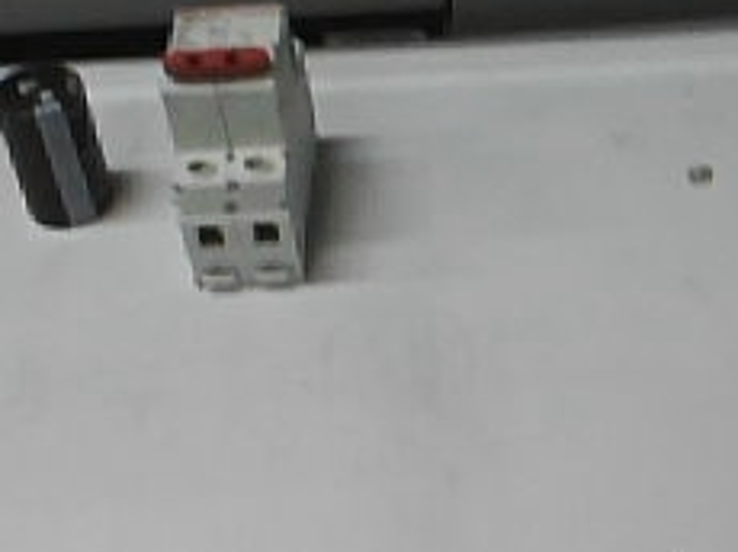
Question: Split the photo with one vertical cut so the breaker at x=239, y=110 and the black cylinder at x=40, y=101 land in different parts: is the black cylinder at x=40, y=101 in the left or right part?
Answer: Left.

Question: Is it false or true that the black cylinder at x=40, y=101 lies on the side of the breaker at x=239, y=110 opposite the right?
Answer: True.

